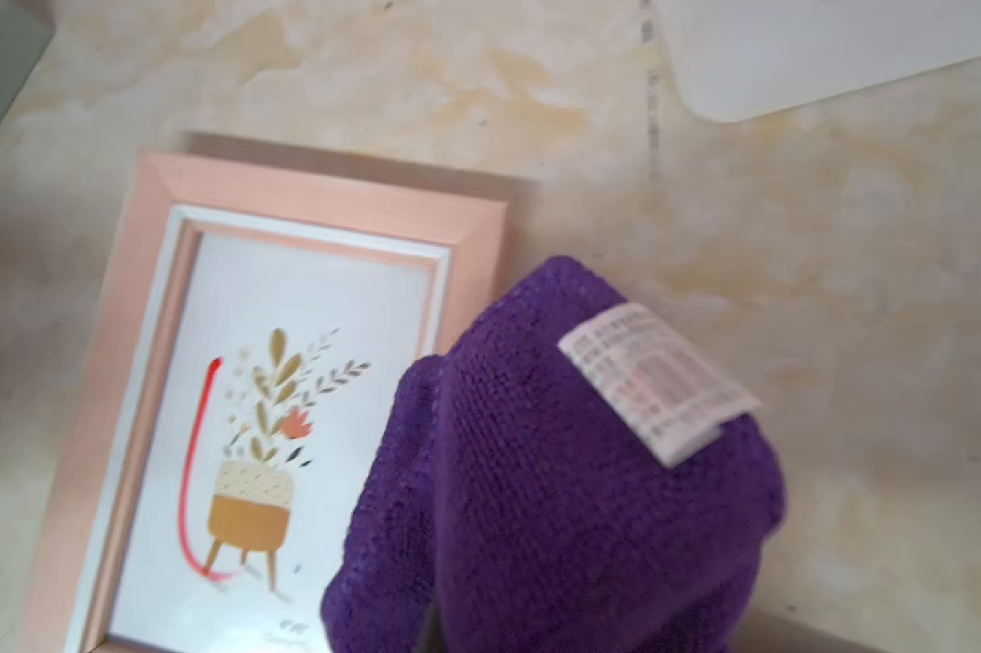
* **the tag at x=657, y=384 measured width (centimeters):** 2.6
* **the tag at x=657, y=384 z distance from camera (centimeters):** 7.1
